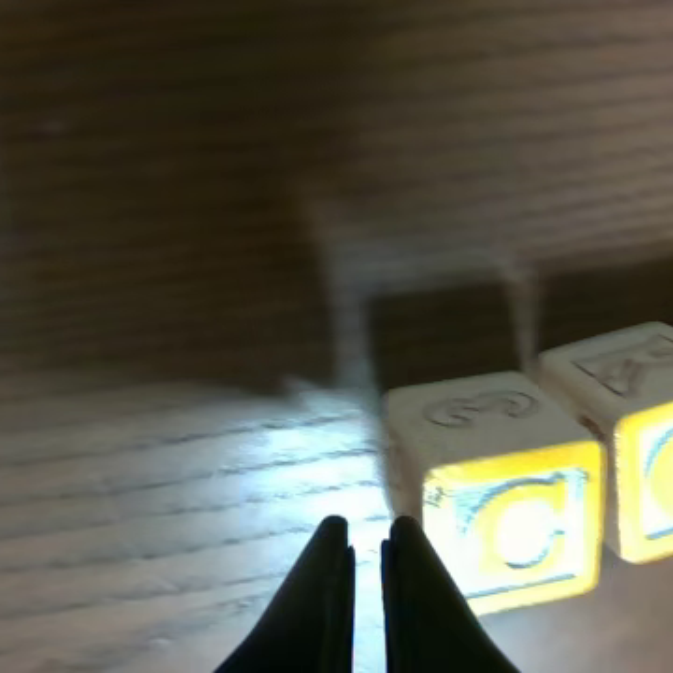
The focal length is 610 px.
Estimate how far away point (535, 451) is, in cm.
9.6
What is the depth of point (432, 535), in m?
0.10
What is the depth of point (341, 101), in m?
0.10
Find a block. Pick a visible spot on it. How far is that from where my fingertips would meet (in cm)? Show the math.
Where the fingertips would meet: at (355, 553), depth ≈ 9.5 cm
Block: at (501, 458), depth ≈ 9.5 cm
Forward = object depth − fingertip depth = 9.5 − 9.5 = 0.0 cm
Right of the fingertips ≈ 2.3 cm
Down from the fingertips ≈ -1.5 cm
Distance = √(forward² + right² + down²) = √(0.0² + 2.3² + (-1.5)²) = 2.7 cm
